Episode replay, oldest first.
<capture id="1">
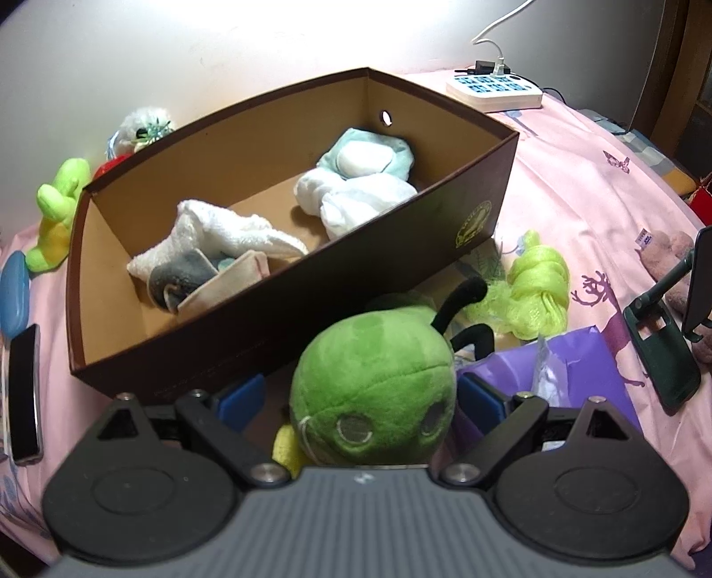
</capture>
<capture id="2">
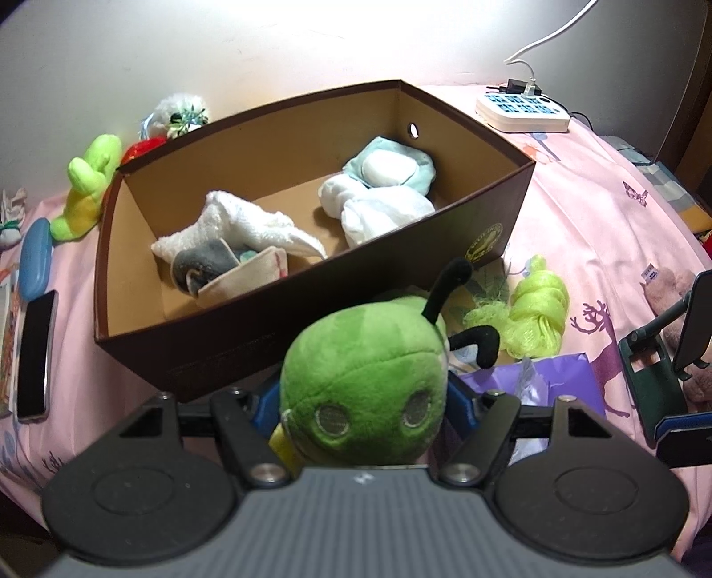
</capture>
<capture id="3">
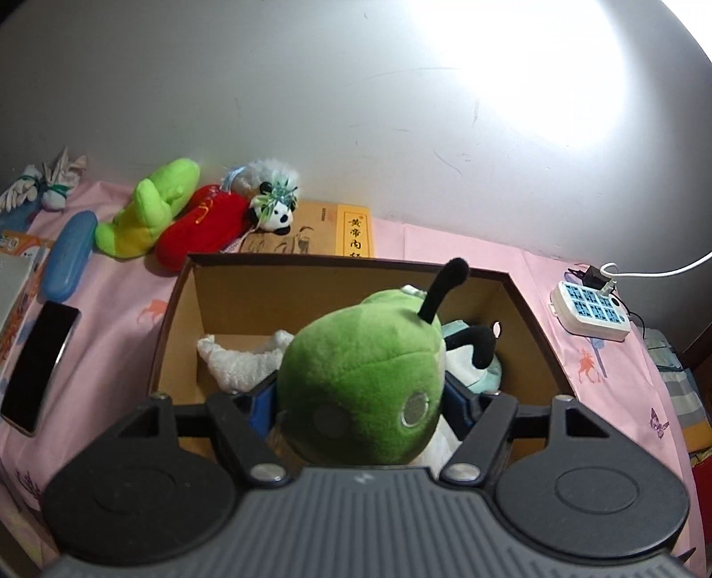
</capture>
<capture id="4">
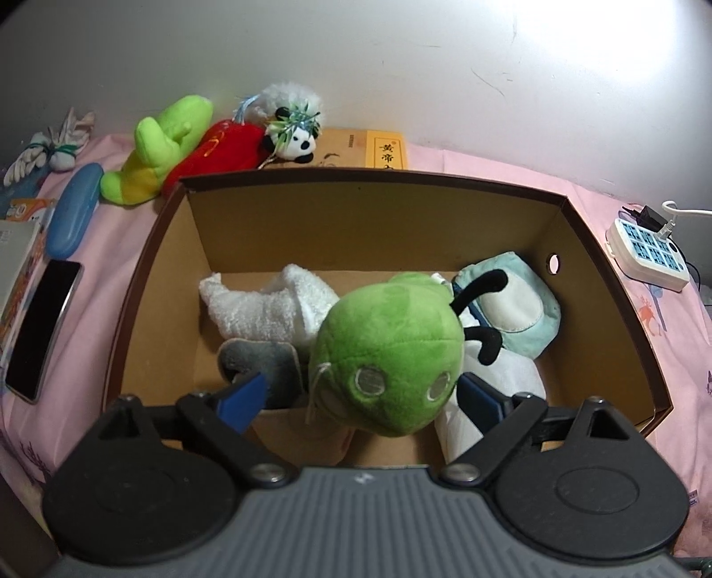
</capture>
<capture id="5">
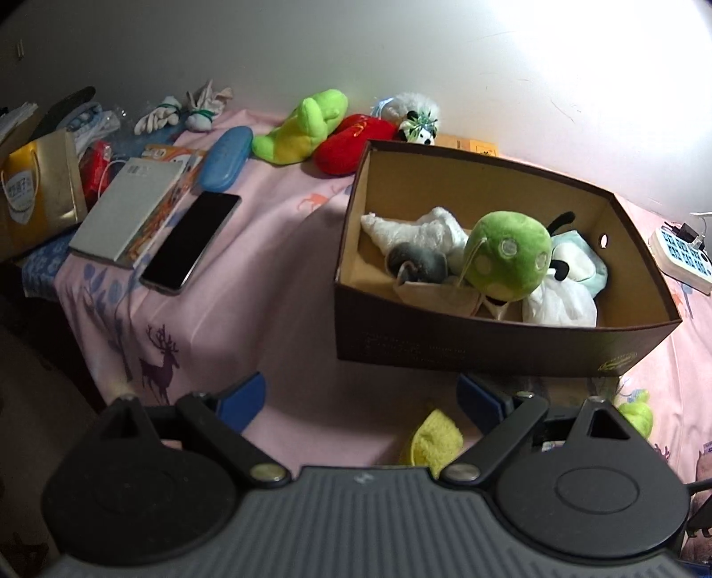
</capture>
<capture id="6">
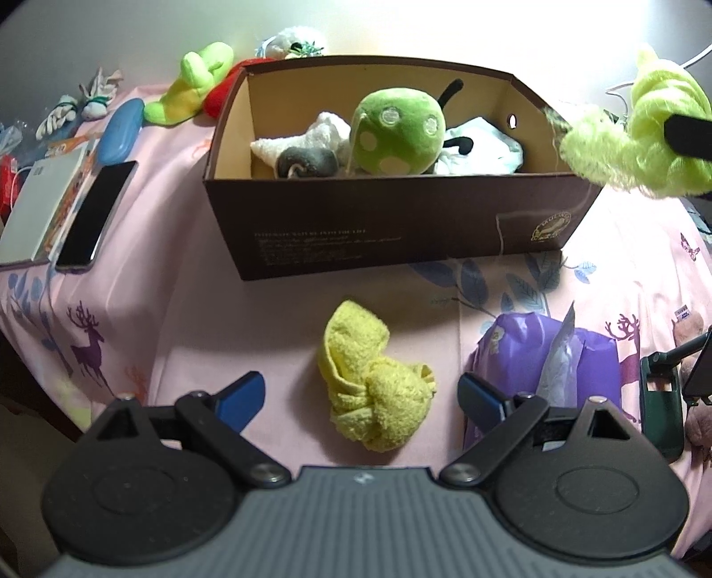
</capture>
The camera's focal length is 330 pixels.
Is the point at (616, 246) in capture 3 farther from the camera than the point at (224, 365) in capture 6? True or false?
True
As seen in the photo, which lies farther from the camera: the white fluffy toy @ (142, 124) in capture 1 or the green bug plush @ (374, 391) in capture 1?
white fluffy toy
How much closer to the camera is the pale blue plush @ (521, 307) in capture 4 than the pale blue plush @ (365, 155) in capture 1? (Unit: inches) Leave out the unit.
2.2
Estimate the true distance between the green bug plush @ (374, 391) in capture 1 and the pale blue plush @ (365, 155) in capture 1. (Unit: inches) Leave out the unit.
11.6
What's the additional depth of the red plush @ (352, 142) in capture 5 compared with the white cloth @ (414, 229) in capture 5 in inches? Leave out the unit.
4.8
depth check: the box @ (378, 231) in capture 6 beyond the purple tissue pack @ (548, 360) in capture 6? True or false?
True
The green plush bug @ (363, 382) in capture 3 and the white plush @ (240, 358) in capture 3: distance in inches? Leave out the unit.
8.3
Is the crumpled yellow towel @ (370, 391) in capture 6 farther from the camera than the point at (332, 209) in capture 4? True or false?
False
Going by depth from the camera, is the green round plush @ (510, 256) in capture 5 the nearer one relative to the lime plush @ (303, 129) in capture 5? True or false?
True
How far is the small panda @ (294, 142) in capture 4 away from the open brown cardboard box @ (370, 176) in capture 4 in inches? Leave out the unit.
8.0
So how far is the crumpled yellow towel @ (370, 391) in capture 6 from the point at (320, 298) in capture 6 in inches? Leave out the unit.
4.0
